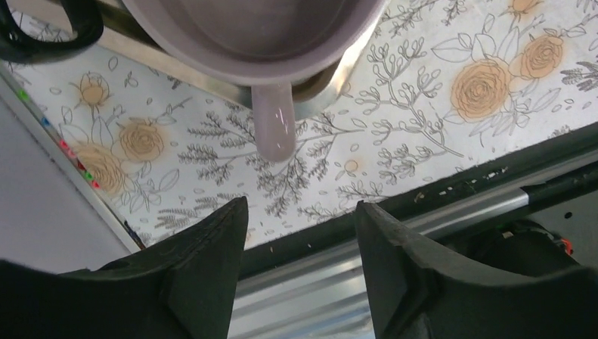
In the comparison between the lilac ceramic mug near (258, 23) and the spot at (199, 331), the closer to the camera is the spot at (199, 331).
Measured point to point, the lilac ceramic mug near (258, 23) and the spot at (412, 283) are 16 centimeters apart.
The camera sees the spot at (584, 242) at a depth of 26 centimeters.
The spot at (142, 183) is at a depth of 22 centimeters.
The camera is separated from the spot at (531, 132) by 22 centimeters.
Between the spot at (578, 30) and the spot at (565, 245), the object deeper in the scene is the spot at (565, 245).
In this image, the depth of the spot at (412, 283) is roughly 8 centimeters.
